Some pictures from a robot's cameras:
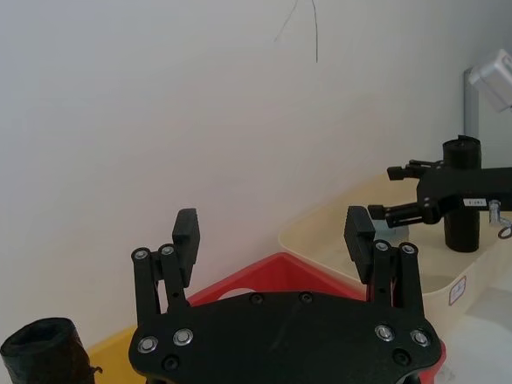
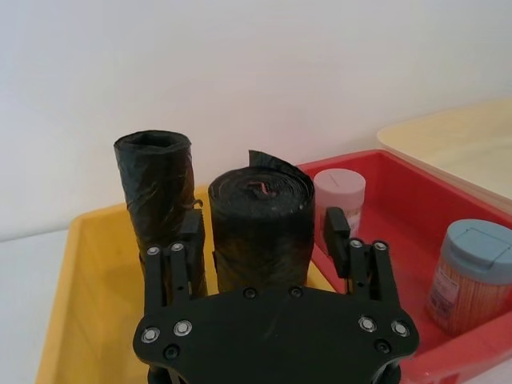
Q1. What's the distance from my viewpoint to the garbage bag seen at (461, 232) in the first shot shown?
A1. 48.4 centimetres, roughly.

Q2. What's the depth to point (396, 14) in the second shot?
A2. Maybe 43.0 centimetres.

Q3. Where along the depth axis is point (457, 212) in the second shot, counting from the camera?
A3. Its depth is about 31.9 centimetres.

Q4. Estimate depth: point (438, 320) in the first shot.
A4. 34.1 centimetres, roughly.

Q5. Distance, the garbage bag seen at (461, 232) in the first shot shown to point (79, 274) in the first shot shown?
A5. Close to 49.8 centimetres.

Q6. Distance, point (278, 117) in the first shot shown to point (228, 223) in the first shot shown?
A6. It comes to 16.1 centimetres.

